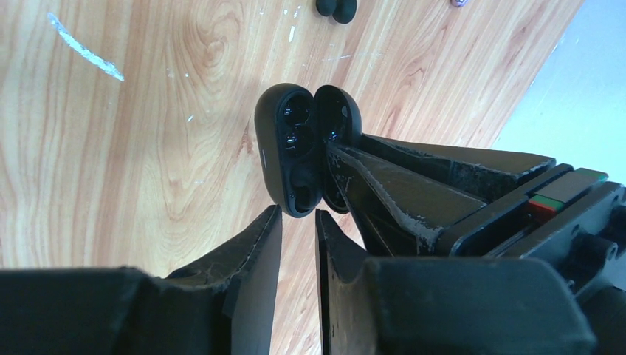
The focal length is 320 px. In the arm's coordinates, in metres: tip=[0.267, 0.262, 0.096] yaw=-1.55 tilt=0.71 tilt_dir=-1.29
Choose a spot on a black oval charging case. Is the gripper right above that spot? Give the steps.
Black oval charging case: pixel (303, 121)
Spot straight below the gripper: (281, 199)
Error right in the picture ≈ 0.018 m
Error up in the picture ≈ 0.036 m
Picture right, in the arm's axes = (cos(yaw), sin(yaw)) = (cos(-1.55), sin(-1.55)) = (0.021, -1.000)
Picture up, in the arm's axes = (-sin(yaw), cos(yaw)) = (1.000, 0.021)
Move = error right · picture right + error up · picture up = 0.018 · (0.021, -1.000) + 0.036 · (1.000, 0.021) = (0.036, -0.017) m
New position = tip + move = (0.267, 0.262) + (0.036, -0.017) = (0.303, 0.245) m
Length of the move = √(0.036² + (-0.017)²) = 0.040 m
Lined up (within 0.02 m)? 0.040 ≥ 0.02, so no
